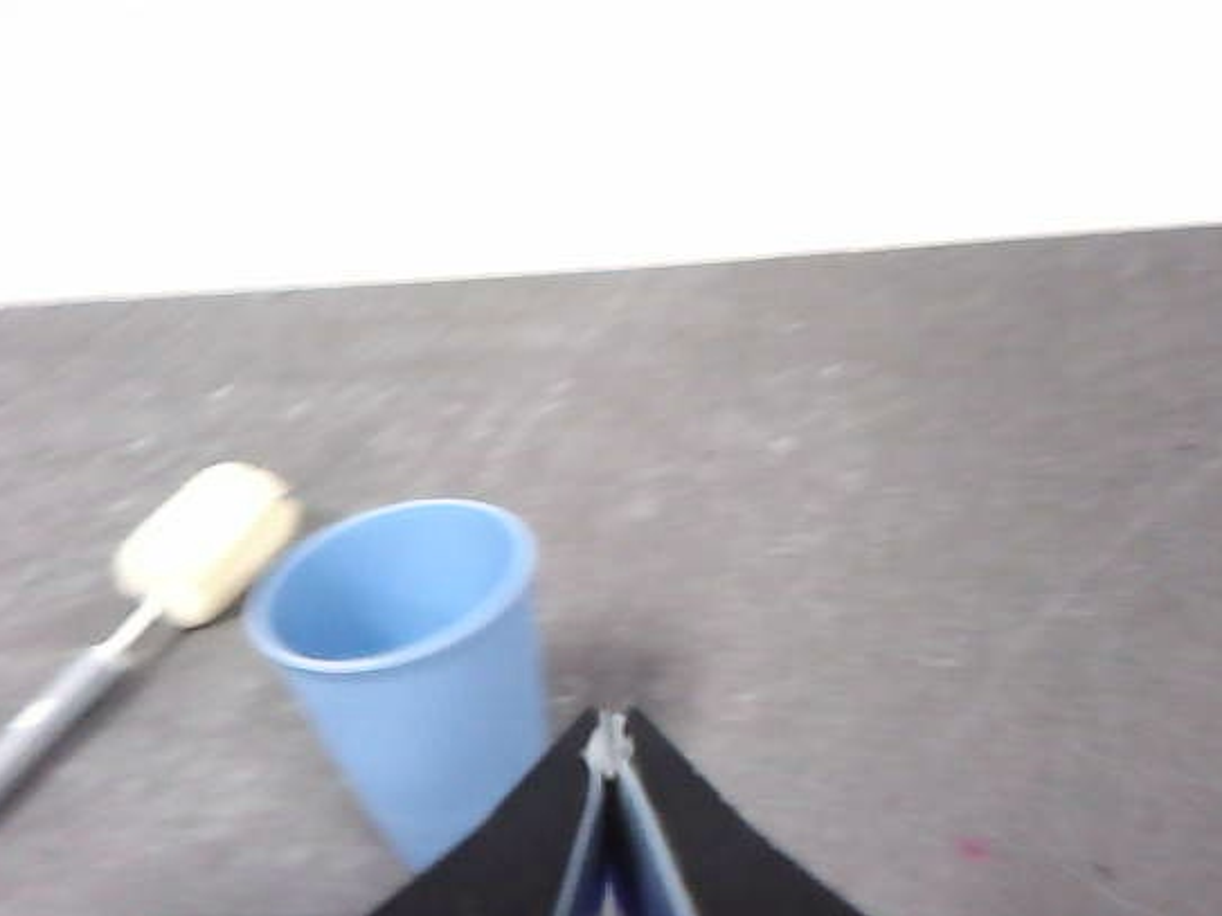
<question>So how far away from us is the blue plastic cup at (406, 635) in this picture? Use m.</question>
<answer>0.351 meters</answer>
